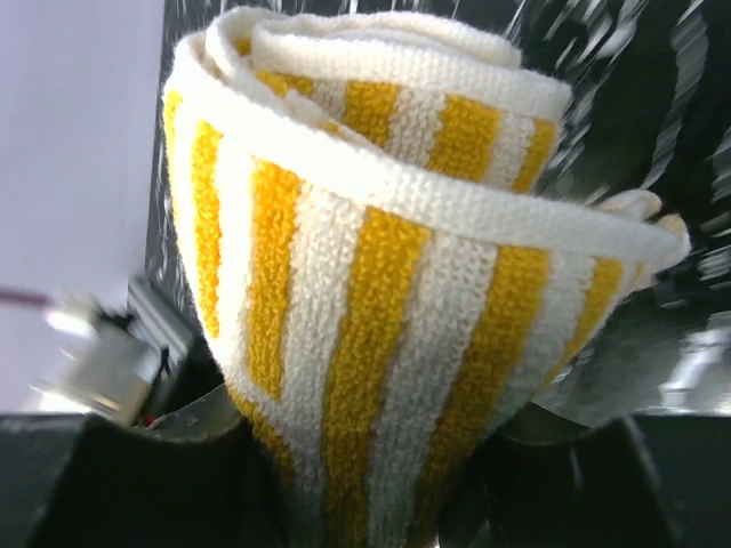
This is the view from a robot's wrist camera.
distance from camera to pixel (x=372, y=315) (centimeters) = 6.1
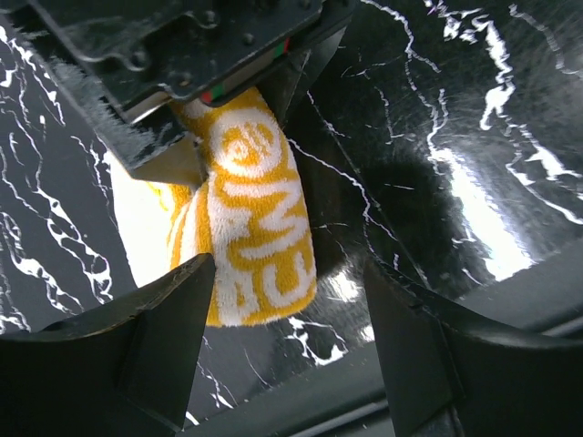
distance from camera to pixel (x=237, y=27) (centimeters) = 9.4
